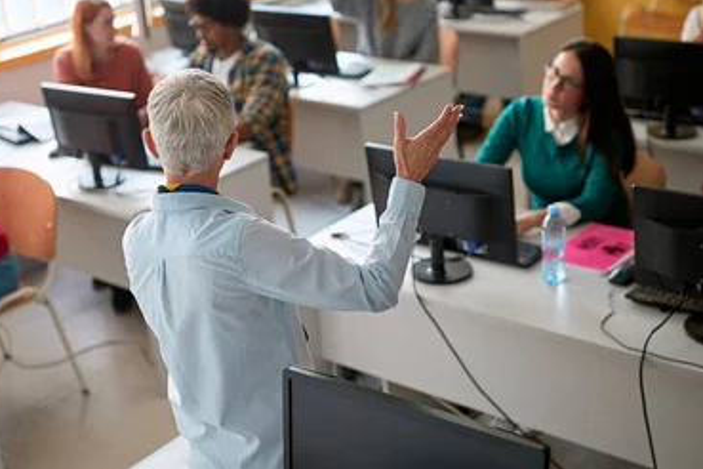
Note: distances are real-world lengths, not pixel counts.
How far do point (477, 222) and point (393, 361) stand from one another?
23.3 inches

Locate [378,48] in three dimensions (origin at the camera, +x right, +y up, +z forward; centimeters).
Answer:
(15, 102, 578)

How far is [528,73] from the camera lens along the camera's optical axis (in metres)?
6.10

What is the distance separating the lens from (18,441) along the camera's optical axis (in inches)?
146

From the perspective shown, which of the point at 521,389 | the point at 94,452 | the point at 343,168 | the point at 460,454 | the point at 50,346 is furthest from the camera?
the point at 343,168

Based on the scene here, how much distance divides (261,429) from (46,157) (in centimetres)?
273

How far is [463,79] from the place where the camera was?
629 centimetres

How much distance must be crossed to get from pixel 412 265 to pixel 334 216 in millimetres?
2388

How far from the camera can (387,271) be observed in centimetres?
191

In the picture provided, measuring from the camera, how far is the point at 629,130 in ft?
11.1

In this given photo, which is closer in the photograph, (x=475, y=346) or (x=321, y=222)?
(x=475, y=346)

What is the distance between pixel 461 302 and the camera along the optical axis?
2926mm

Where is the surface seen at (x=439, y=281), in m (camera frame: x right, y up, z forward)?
(0.25, -0.13, 3.03)

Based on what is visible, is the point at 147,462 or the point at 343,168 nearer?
the point at 147,462

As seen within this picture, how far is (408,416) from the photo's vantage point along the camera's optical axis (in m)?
1.65

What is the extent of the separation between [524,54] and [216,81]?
436cm

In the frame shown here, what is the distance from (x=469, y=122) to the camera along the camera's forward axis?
21.1 ft

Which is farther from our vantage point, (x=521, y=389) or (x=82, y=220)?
(x=82, y=220)

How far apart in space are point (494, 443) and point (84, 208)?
9.06 ft

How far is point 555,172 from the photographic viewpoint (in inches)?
137

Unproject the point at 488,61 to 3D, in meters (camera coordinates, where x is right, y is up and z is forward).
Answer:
(0.80, 1.01, 6.17)

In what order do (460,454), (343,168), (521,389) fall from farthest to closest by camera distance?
1. (343,168)
2. (521,389)
3. (460,454)

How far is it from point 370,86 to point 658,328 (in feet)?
8.79
